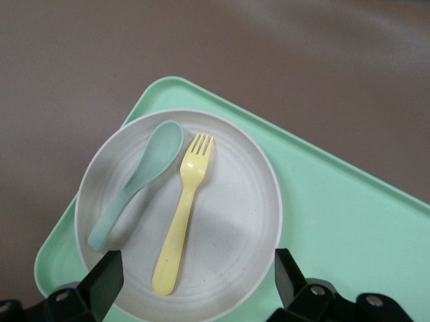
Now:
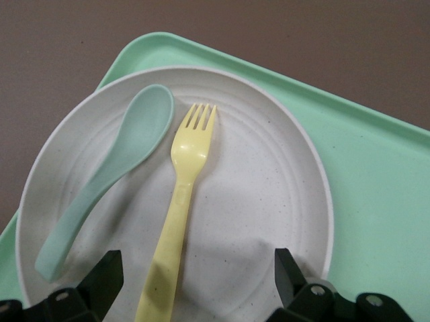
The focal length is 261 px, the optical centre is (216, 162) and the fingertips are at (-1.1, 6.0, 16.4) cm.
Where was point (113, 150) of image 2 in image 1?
[140, 165]
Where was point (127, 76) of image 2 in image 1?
[151, 114]
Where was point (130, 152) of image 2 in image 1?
[152, 167]
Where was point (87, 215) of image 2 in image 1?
[122, 210]
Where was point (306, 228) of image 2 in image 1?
[267, 226]
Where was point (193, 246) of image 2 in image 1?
[192, 234]
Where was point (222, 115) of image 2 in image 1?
[217, 144]
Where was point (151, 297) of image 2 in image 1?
[164, 265]
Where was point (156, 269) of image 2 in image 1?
[167, 247]
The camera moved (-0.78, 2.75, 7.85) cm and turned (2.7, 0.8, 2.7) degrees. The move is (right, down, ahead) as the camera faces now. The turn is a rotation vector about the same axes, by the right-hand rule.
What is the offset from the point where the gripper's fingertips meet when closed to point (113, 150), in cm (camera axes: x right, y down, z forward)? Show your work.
Same point in image 1: (140, 165)
Lens distortion: small
Without the rotation = (140, 165) rotated by (-2.7, -0.8, -2.7) degrees = (136, 181)
Shift in y = 181 − 150 = 31 px
Pixels from centre = 181 − 162 = 19 px
Depth = (focal length × move down − pixels from centre × move ahead) ÷ shift = (261 × 2.75 − 19 × 7.85) ÷ 31 = (717.75 − 149.15) ÷ 31 = 568.6 ÷ 31 = 18.3 cm
Right of the camera = (x − centre x) × depth ÷ focal length = (113 − 216) × 18.3 ÷ 261 = -7.2 cm
Down from the camera = (y − centre y) × depth ÷ focal length = (150 − 162) × 18.3 ÷ 261 = -0.8 cm
From the fingertips = (right, down, depth) − fingertips = (-7.2, -0.8, 18.3) − (-1.1, 6.0, 16.4) = (-6.1, -6.8, 1.9) cm
Between the fingers? no
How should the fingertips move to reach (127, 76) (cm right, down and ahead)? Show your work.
Same point in image 1: (151, 114)
Lens distortion: small
Without the rotation = (151, 114) rotated by (-2.7, -0.8, -2.7) degrees = (146, 130)
Shift in y = 130 − 76 = 54 px
Pixels from centre = 130 − 162 = -32 px
Depth = (focal length × move down − pixels from centre × move ahead) ÷ shift = (261 × 2.75 − (-32) × 7.85) ÷ 54 = (717.75 − (-251.2)) ÷ 54 = 968.95 ÷ 54 = 17.9 cm
Right of the camera = (x − centre x) × depth ÷ focal length = (127 − 216) × 17.9 ÷ 261 = -6.1 cm
Down from the camera = (y − centre y) × depth ÷ focal length = (76 − 162) × 17.9 ÷ 261 = -5.9 cm
From the fingertips = (right, down, depth) − fingertips = (-6.1, -5.9, 17.9) − (-1.1, 6.0, 16.4) = (-5.0, -11.9, 1.5) cm
Between the fingers? no
